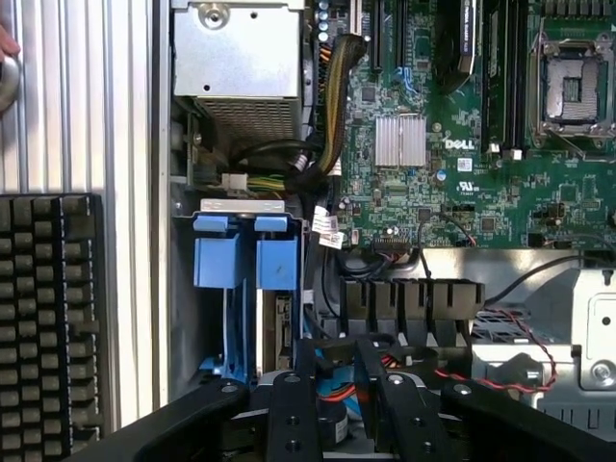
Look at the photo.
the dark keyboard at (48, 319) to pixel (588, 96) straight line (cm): 52
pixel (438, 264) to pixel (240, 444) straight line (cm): 29
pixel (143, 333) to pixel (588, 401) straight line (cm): 37
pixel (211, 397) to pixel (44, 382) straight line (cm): 32
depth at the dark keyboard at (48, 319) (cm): 32
